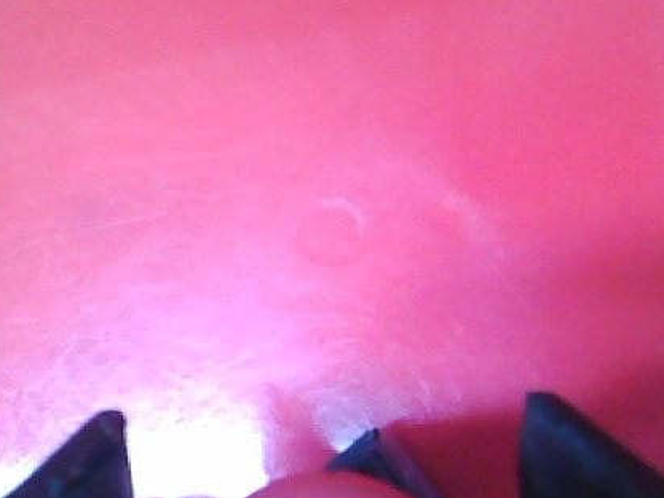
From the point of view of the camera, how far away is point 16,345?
18.4 cm

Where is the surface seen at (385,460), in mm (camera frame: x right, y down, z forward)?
(11, 44, 165)

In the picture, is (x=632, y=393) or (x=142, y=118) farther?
(x=142, y=118)

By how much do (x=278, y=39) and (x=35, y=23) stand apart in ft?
0.207

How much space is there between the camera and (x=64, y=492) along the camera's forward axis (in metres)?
0.089

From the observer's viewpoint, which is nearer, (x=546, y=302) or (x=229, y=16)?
(x=546, y=302)

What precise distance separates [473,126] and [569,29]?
1.19 inches

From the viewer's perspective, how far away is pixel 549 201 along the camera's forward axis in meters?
0.172

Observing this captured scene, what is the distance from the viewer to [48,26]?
197mm

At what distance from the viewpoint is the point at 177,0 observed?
0.193 m

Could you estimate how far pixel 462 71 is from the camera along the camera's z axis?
180mm

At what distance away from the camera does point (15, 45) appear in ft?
0.648

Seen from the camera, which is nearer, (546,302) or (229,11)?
(546,302)

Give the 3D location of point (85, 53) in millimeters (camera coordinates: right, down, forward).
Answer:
(-61, -48, 194)

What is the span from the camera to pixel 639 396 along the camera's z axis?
16.2 cm

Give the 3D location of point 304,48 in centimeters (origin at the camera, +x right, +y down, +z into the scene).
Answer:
(-0.7, -4.7, 18.6)

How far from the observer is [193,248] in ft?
0.596

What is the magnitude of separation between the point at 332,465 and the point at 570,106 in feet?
0.307

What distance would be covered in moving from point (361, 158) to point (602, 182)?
0.053 metres

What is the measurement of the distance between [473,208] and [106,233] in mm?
86

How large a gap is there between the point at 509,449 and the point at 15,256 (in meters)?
0.122
